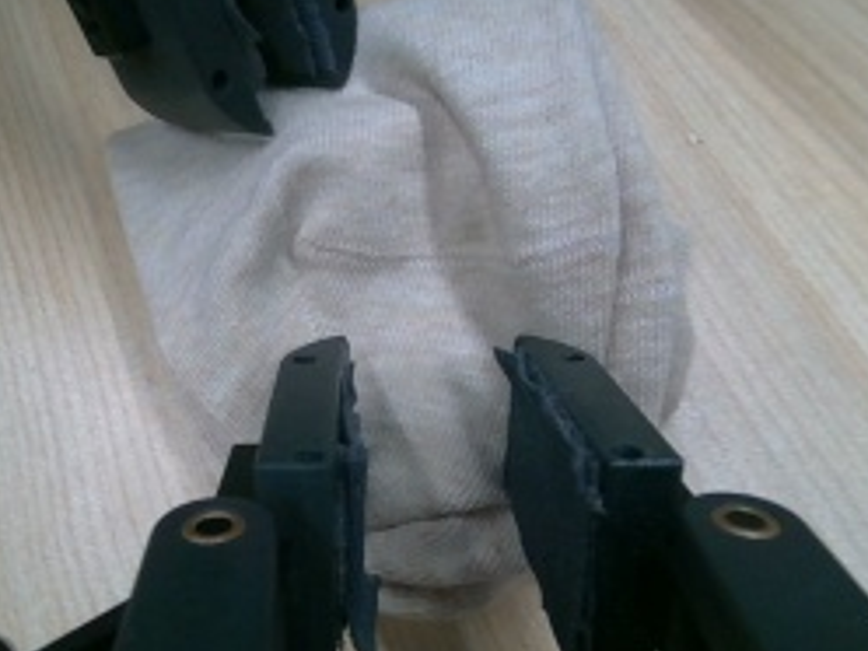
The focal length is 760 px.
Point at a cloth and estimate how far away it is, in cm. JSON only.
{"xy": [449, 194], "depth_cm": 9.9}
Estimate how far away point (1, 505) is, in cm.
12.3
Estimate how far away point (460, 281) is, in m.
0.10
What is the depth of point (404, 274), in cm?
10.2
